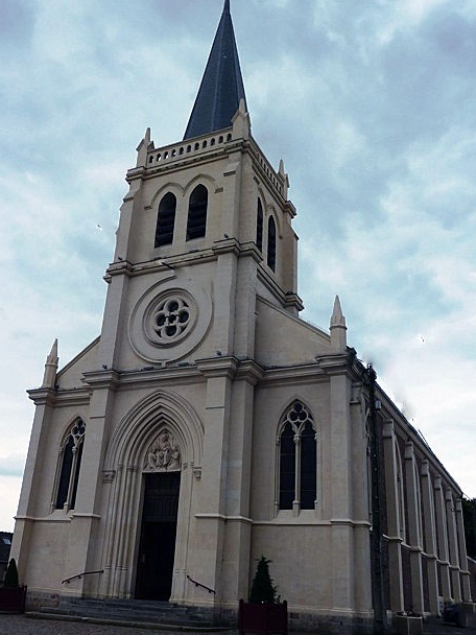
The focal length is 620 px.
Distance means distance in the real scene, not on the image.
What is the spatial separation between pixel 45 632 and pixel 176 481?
9.44 metres

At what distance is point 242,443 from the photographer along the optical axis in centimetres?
2344

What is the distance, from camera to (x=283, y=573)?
72.6 ft

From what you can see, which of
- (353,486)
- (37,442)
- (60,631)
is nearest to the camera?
(60,631)

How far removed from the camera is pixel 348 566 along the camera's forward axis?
2079 centimetres

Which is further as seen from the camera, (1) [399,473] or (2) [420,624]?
(1) [399,473]

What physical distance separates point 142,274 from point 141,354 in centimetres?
429

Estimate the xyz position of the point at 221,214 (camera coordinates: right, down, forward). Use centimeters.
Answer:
(-76, -479, 2901)

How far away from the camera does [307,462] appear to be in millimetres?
23374

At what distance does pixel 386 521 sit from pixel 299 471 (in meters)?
5.50

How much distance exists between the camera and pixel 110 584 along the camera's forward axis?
23620 millimetres

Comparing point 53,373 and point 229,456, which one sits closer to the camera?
point 229,456

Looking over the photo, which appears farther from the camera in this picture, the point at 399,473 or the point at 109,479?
the point at 399,473

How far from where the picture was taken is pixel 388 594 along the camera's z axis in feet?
81.2

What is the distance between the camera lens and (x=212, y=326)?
2637 centimetres

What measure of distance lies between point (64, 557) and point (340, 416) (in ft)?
42.6

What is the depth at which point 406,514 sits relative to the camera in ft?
99.7

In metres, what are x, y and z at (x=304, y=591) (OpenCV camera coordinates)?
(2.27, 9.42, 21.66)

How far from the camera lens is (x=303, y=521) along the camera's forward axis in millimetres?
22370

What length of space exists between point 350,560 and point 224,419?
6.50m

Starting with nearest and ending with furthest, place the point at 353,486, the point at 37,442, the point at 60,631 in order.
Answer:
the point at 60,631 → the point at 353,486 → the point at 37,442

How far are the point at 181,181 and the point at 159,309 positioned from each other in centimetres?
702

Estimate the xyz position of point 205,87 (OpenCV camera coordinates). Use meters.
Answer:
(-1.93, -13.45, 36.27)
